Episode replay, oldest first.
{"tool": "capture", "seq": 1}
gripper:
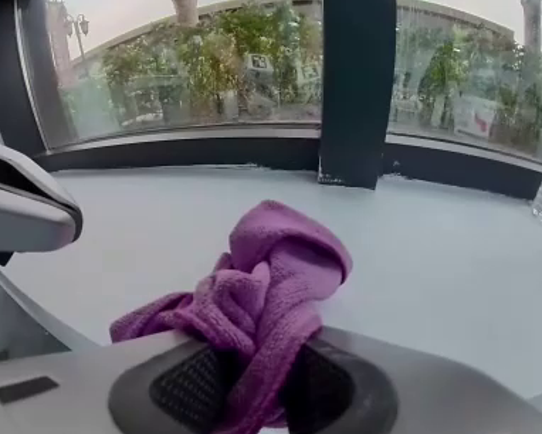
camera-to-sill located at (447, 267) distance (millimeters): 152
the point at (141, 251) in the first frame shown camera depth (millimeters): 186
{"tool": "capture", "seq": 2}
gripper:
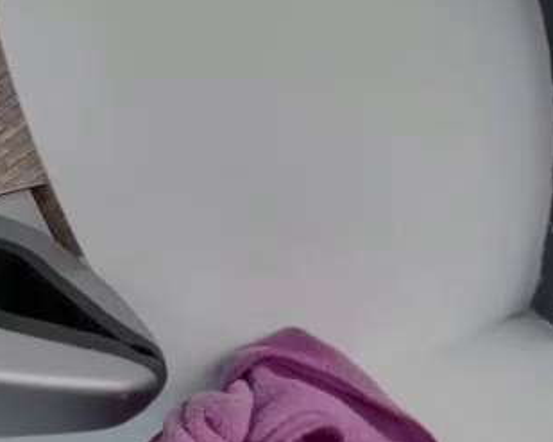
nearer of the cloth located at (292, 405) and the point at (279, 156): cloth located at (292, 405)
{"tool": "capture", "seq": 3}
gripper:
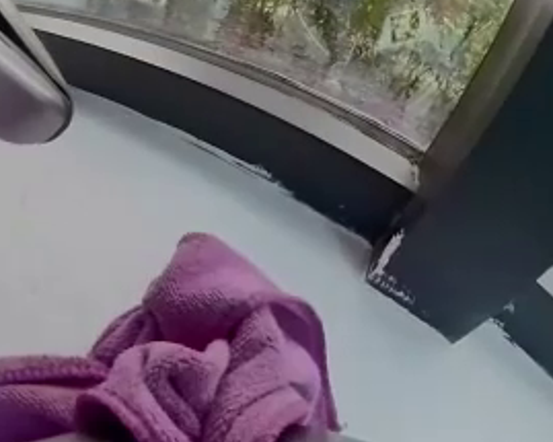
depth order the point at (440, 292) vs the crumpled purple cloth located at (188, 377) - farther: point at (440, 292)
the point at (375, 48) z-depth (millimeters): 255
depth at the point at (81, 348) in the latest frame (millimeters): 106
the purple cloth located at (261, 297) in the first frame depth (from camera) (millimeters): 91
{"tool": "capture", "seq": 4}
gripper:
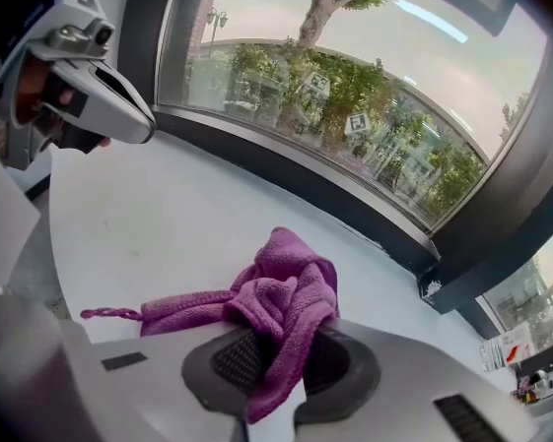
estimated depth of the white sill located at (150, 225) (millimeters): 141
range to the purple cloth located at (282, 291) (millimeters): 90
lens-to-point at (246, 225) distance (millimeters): 172
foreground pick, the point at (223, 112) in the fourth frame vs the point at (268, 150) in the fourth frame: point at (268, 150) in the fourth frame
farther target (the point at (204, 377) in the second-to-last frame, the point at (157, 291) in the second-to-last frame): point at (157, 291) in the second-to-last frame
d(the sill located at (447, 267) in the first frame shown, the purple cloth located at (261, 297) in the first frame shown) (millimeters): 165
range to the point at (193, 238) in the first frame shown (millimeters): 198
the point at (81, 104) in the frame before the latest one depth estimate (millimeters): 251
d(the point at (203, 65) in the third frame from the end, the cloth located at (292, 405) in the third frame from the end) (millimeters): 126
